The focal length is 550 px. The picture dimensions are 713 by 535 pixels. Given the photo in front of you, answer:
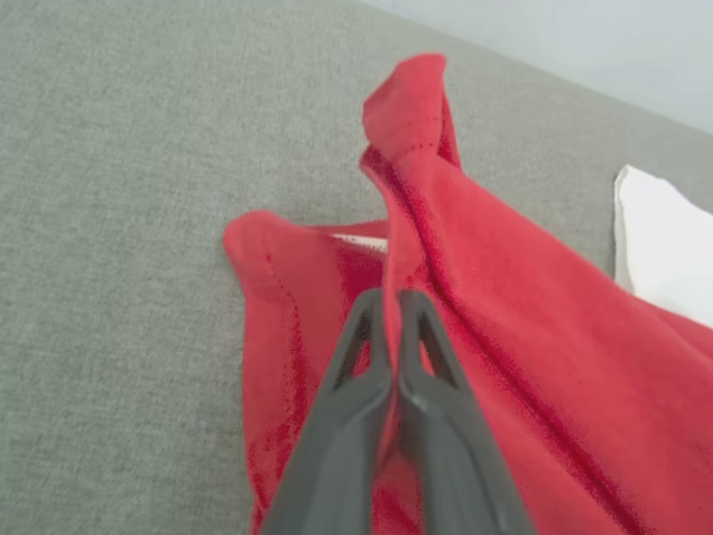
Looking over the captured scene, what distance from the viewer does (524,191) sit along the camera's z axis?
26.2 centimetres

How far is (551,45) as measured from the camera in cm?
53.9

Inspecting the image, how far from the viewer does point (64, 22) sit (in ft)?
0.737

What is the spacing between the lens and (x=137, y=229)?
177 millimetres

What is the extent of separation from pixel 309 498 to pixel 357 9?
12.61 inches

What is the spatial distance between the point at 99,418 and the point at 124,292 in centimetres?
3.9

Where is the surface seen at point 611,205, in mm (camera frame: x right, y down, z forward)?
(135, -33, 284)

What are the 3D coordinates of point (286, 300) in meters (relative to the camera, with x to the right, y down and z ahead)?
(-0.022, 0.010, 0.172)

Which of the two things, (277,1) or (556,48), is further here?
(556,48)

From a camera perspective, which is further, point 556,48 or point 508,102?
point 556,48

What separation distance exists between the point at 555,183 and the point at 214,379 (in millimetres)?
199

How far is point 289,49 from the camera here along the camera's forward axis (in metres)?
0.267

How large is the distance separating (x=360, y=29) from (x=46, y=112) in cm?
17.9

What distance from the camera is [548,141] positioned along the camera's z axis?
30.2 cm

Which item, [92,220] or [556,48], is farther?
[556,48]

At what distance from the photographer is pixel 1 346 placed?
14.5 centimetres

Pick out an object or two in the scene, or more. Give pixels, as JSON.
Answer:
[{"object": "garment", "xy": [608, 402]}]

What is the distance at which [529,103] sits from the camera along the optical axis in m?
0.330
